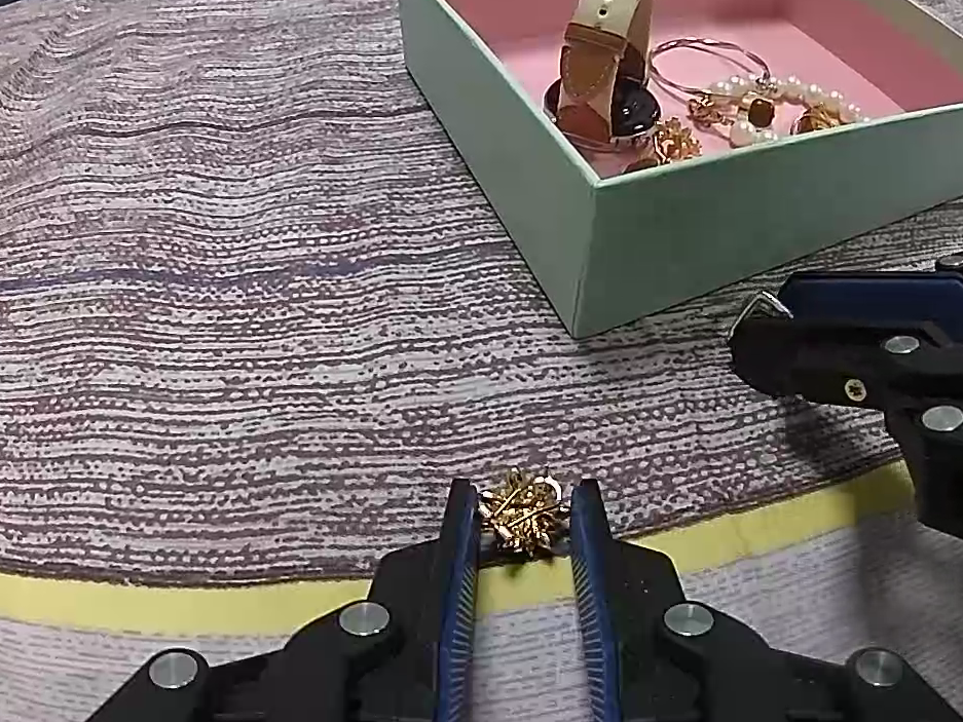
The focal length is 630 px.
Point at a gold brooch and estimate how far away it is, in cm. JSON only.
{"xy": [524, 514], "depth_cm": 12.2}
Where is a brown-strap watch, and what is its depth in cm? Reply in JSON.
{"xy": [604, 45], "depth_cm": 16.3}
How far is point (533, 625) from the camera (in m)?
0.11
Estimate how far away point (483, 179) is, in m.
0.18
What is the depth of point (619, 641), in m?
0.08
